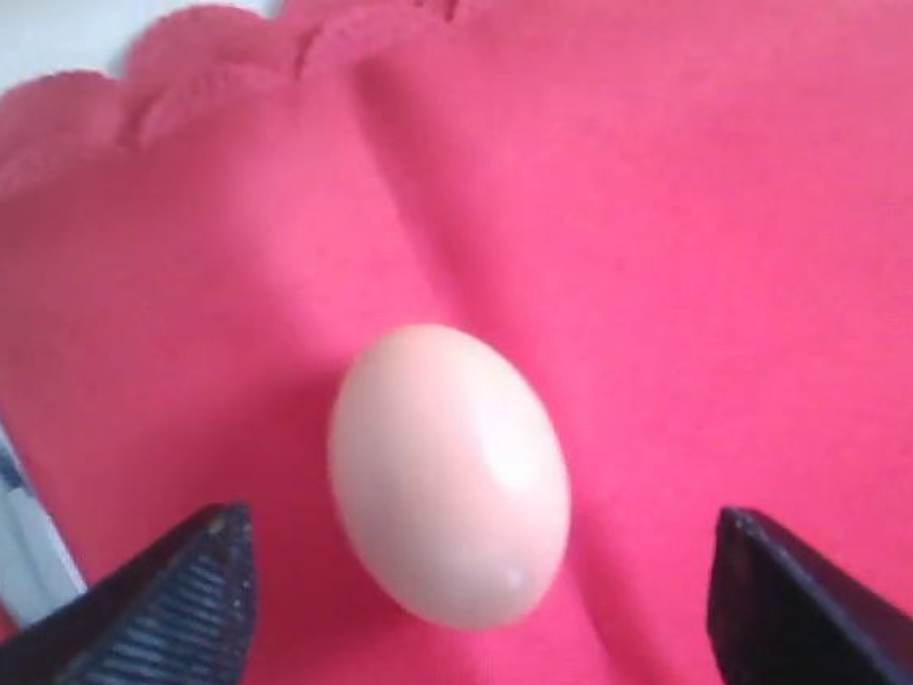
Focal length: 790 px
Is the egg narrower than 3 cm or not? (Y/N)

N

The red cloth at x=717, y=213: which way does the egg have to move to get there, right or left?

right

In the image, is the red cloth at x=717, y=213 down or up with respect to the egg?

up

